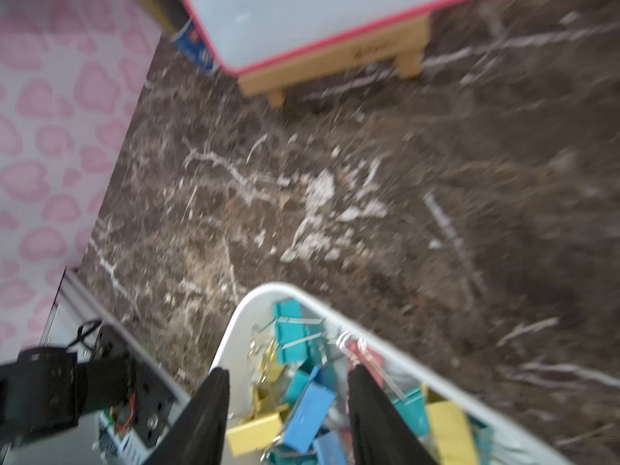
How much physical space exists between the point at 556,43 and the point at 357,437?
30.0 cm

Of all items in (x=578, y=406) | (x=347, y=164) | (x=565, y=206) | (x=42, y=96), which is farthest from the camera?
(x=42, y=96)

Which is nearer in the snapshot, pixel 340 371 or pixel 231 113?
pixel 340 371

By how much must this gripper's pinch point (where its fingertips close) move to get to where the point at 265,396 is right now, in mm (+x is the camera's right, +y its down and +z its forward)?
(-33, 90, 143)

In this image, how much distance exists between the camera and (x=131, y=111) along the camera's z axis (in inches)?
21.34

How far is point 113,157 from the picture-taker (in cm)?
53.5

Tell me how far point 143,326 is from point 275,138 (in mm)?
323

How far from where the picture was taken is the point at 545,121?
8.57 inches

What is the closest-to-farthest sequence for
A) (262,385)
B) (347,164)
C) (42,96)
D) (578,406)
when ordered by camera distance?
(578,406)
(262,385)
(347,164)
(42,96)

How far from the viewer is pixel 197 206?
1.206 feet

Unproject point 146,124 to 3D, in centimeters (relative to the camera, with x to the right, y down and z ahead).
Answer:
(-32.1, -19.6, 47.7)

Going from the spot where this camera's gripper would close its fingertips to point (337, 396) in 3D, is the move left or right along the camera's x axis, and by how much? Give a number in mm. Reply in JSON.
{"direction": "right", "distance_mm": 32}

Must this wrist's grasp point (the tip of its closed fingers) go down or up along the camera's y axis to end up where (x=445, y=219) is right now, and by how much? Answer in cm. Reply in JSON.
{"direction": "up", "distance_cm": 6.1}

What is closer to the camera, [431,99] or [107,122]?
[431,99]

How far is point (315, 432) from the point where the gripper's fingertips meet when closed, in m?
0.132

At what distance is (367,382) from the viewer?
8.4cm

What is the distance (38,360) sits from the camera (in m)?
0.249

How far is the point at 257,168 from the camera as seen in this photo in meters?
0.333

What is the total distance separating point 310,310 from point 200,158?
11.11 inches

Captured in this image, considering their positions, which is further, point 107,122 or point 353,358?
point 107,122

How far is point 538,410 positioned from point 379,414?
186 millimetres

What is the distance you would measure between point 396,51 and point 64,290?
0.696 metres

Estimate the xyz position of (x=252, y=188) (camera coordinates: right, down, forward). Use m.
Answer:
(-0.075, -0.053, 0.330)

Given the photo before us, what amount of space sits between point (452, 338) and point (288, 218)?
18.4cm

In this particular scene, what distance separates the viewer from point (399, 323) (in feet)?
0.758

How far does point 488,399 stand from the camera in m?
0.199

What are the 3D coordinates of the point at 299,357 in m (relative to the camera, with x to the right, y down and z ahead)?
(-0.011, 0.103, 0.231)
